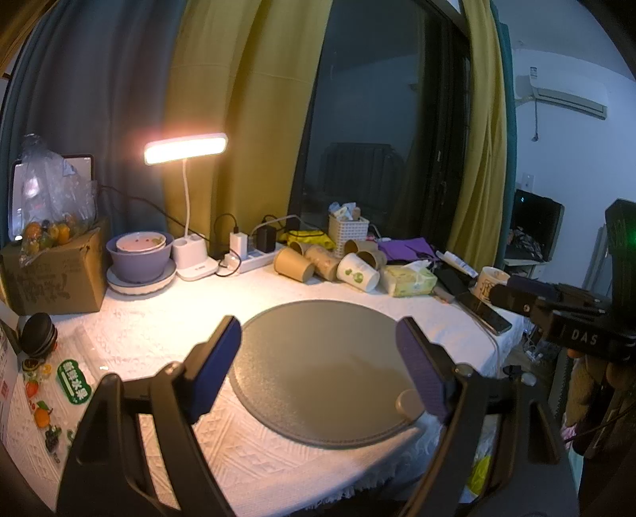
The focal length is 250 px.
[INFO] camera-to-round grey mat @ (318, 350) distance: 35.9 centimetres
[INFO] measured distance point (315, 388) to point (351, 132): 82.7 centimetres
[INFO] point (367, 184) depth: 96.7 centimetres
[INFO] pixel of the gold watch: can't see any gold watch
